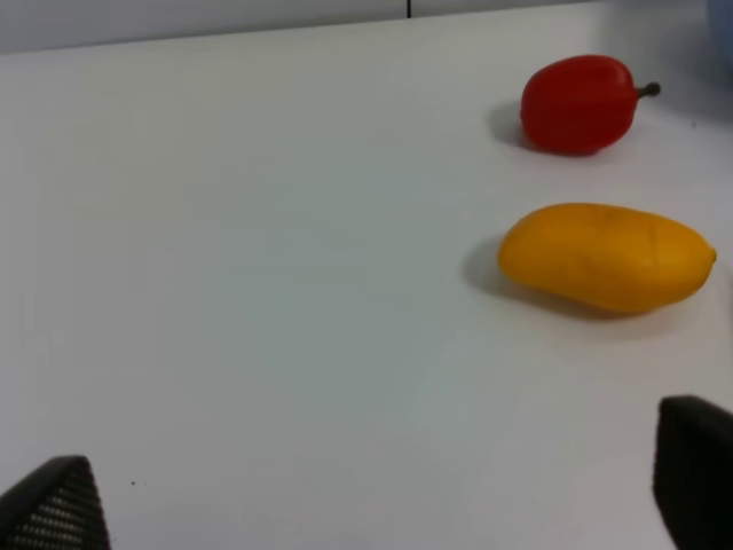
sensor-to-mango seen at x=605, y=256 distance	39.5 cm
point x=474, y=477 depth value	36.6 cm
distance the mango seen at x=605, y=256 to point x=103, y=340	30.7 cm
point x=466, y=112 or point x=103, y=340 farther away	Point x=466, y=112
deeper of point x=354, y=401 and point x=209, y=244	Point x=209, y=244
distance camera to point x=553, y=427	38.2 cm
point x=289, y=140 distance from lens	55.9 cm
